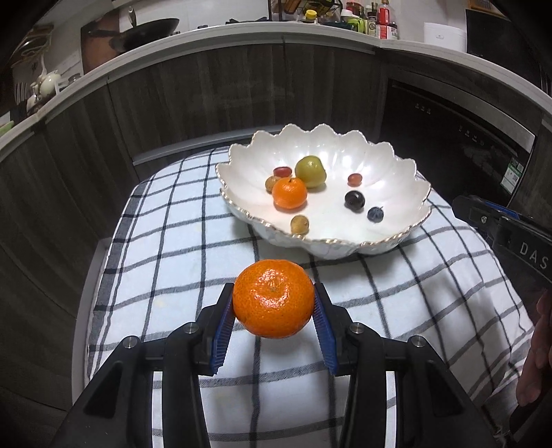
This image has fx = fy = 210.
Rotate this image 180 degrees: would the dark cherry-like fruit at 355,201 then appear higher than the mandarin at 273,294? No.
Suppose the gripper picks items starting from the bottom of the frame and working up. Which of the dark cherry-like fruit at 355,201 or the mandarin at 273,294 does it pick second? The dark cherry-like fruit.
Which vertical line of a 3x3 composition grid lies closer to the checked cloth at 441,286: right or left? Right.
